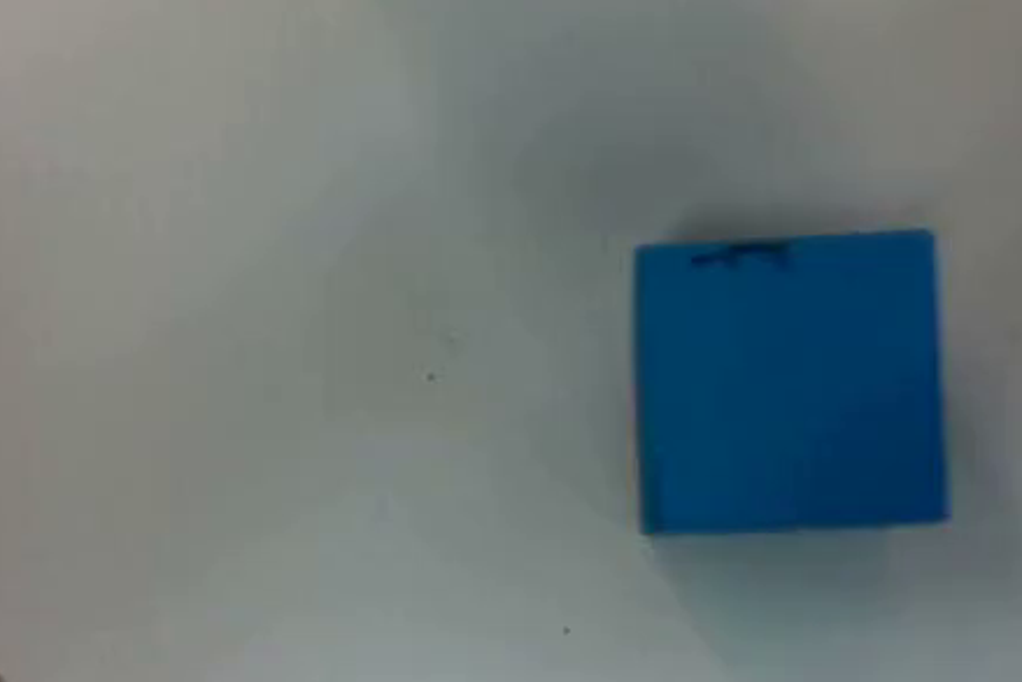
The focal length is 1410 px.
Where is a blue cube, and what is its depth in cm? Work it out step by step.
Location: (788, 354)
Edge pixels: (637, 391), (940, 376)
Span in the image = sqrt((940 - 637)**2 + (391 - 376)**2) = 303 px
True span ~ 4.8 cm
Depth = focal length * true span / span in the image = 1410 * 4.8 / 303 = 22.3 cm
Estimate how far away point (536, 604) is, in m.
0.283
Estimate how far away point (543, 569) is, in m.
0.283
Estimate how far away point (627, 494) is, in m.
0.282
